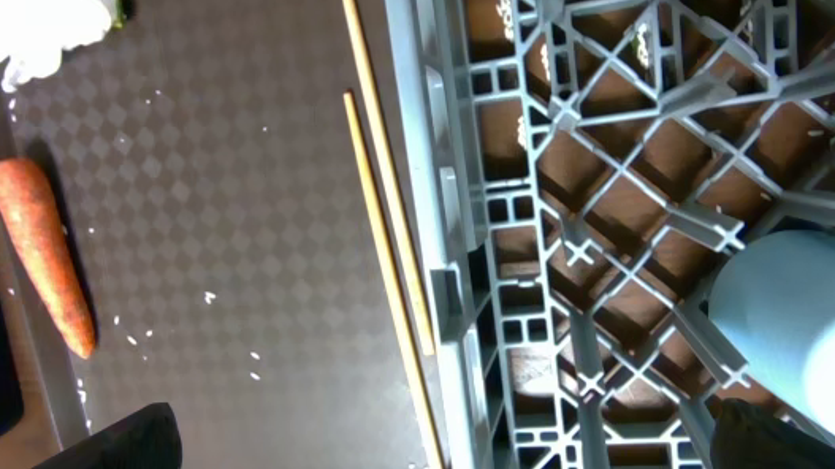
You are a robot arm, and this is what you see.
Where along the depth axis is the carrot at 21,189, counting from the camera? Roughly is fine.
32 centimetres
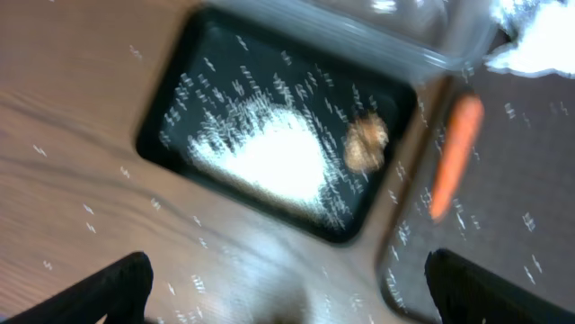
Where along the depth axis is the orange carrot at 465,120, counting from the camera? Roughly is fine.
31 centimetres
